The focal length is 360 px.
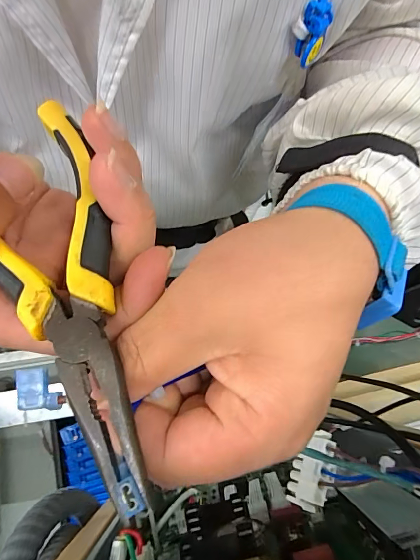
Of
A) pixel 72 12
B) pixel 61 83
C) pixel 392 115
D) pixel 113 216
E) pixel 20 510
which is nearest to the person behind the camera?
pixel 113 216

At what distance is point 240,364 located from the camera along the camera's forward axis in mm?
122

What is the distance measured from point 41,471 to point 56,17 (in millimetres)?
1246

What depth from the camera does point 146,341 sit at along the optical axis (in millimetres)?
122

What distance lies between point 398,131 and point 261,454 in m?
0.161

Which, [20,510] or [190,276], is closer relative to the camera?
[190,276]

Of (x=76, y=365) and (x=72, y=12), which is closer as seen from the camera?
(x=76, y=365)

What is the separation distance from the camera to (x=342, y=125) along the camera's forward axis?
0.182 m

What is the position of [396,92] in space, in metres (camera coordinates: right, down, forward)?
(0.085, -0.085, 0.167)

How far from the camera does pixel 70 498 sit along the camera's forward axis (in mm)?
302

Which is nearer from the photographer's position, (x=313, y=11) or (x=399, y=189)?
(x=399, y=189)

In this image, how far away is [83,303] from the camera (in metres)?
0.129

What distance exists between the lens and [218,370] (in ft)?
0.417

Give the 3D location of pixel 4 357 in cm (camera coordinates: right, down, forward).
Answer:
(-36.1, 13.8, 64.5)

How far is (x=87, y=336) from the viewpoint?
0.124 metres

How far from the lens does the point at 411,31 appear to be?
210 millimetres

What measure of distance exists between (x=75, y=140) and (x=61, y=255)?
1.83 inches

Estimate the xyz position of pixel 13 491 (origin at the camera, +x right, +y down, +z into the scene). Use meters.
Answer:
(-0.584, 0.629, 1.065)

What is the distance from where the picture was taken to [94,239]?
0.138 meters

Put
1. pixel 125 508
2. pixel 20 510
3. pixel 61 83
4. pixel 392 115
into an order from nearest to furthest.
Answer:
pixel 125 508 → pixel 392 115 → pixel 61 83 → pixel 20 510

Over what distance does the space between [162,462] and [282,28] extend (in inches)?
9.01

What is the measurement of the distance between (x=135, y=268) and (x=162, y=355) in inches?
1.35

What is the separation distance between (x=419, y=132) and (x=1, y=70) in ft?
0.753
